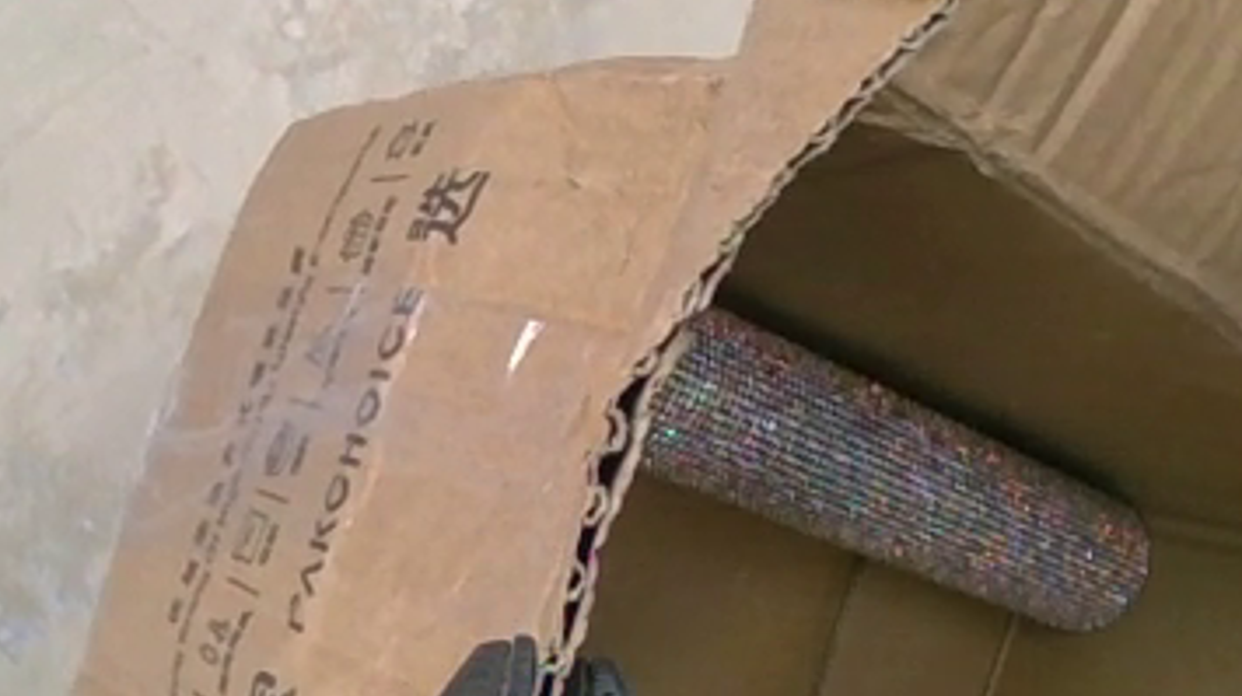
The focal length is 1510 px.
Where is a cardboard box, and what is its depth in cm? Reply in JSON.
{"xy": [1191, 204], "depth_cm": 23.8}
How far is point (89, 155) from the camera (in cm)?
52.6
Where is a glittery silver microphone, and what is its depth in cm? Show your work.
Pixel: (799, 442)
Opposite edges: (867, 556), (933, 409)
Apparent span = √((933 - 867)² + (556 - 409)²) = 161 px
True span ≈ 3.7 cm
Depth = focal length × true span / apparent span = 1510 × 3.7 / 161 = 34.7 cm
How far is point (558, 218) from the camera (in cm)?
17.5
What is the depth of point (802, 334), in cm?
33.1
